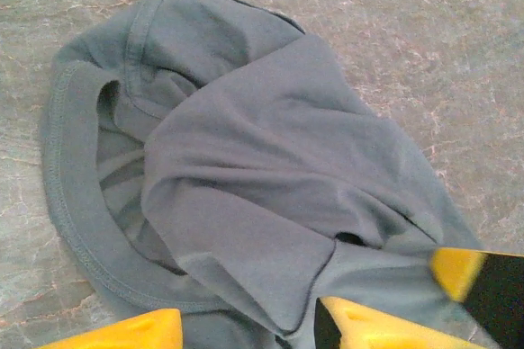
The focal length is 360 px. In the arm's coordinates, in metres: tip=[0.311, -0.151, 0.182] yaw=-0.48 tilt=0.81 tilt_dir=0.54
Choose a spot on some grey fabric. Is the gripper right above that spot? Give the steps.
Grey fabric: pixel (226, 186)
Spot straight below the gripper: (136, 286)
Error right in the image ≈ 0.043 m
Error up in the image ≈ 0.060 m
Image right, in the arm's axes = (cos(yaw), sin(yaw)) = (cos(-0.48), sin(-0.48)) = (0.887, -0.462)
Image up, in the arm's axes = (-sin(yaw), cos(yaw)) = (0.462, 0.887)
Move = error right · image right + error up · image up = 0.043 · (0.887, -0.462) + 0.060 · (0.462, 0.887) = (0.066, 0.033) m
Goal = tip + move = (0.311, -0.151) + (0.066, 0.033) = (0.377, -0.118) m
Length of the move = √(0.066² + 0.033²) = 0.074 m
Lined up (within 0.02 m)? 0.074 ≥ 0.02, so no
